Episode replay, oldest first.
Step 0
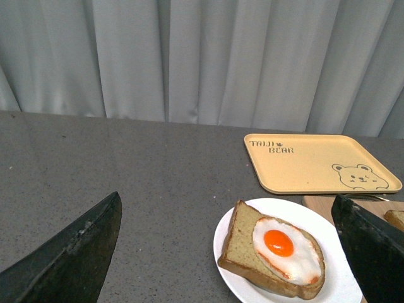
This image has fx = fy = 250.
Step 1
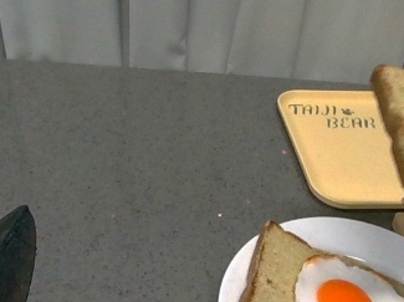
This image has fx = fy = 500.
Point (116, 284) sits 40.8 centimeters from the camera.
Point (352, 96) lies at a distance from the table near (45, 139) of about 41.3 centimeters.
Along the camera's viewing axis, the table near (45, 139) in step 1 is 57.3 centimeters out.
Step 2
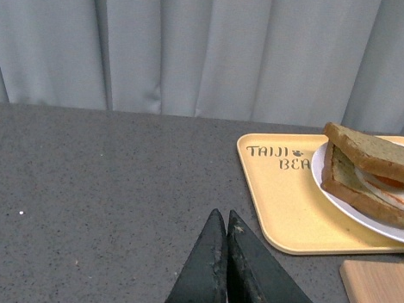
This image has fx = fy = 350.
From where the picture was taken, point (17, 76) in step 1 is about 69.7 centimeters away.
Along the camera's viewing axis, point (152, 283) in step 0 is 33.2 centimeters out.
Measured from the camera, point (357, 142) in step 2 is 42.6 centimeters away.
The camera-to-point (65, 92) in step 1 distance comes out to 66.8 centimeters.
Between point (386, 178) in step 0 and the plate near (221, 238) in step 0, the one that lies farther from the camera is point (386, 178) in step 0.
